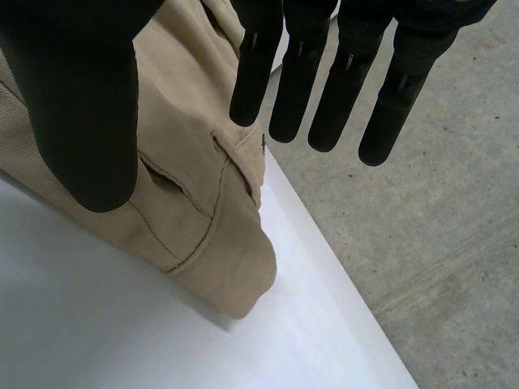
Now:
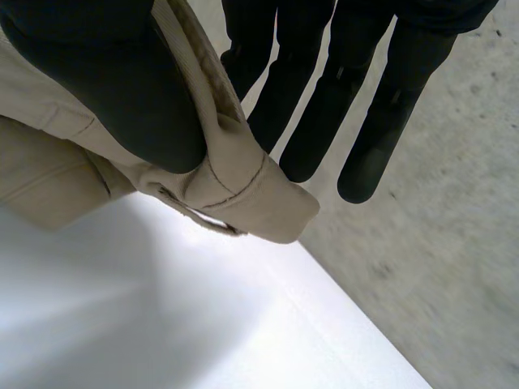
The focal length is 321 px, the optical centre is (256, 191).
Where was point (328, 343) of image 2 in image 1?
out of view
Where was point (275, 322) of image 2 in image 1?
out of view
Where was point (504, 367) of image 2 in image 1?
out of view
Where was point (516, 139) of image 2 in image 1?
out of view
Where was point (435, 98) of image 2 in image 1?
out of view
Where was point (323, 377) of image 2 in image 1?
out of view
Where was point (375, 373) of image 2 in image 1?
out of view
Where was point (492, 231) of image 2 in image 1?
out of view
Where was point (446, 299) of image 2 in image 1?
out of view
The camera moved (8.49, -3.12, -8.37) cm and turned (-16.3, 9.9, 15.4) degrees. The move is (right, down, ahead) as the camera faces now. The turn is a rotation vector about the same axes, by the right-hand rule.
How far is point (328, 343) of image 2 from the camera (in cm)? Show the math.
Same point in image 1: out of view, so can't triangulate
Estimated depth ≈ 39.5 cm
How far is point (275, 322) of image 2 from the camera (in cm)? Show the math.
Same point in image 1: out of view, so can't triangulate
Estimated depth ≈ 36.7 cm
